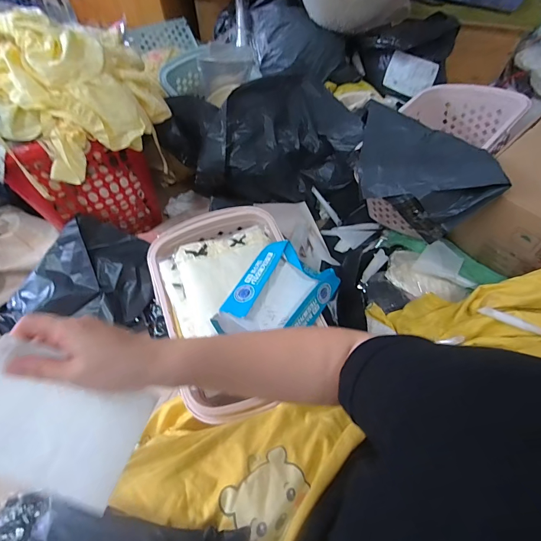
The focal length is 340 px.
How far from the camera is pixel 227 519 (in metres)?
0.36

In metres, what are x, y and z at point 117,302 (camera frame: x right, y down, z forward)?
(-0.394, 0.081, 0.869)

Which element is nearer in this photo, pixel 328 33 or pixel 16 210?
pixel 16 210

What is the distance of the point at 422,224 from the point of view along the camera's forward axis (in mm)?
793

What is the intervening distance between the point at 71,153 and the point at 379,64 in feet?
3.16

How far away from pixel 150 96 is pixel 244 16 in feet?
2.19

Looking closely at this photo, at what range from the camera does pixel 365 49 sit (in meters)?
1.14

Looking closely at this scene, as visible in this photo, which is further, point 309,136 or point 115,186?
point 309,136

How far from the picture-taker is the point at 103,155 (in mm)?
774

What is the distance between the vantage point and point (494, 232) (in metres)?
0.80

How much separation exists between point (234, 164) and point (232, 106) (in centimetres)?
15.7

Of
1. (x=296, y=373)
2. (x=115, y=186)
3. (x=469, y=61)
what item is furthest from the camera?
(x=469, y=61)

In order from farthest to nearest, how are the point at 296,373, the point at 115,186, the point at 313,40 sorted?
the point at 313,40 > the point at 115,186 > the point at 296,373

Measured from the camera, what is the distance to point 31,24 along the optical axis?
0.62 metres

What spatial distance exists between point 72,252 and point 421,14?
1.29 m

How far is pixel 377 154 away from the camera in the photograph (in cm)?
87.2

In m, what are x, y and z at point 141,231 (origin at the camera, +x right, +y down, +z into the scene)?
(-0.397, -0.121, 1.040)

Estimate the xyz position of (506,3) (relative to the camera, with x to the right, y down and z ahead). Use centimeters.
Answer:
(77.6, -87.7, 111.1)

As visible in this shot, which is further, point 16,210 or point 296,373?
point 16,210

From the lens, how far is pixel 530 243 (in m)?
0.73

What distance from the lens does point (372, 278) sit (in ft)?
2.70

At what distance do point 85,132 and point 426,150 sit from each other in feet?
2.52

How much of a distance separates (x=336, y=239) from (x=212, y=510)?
816 mm
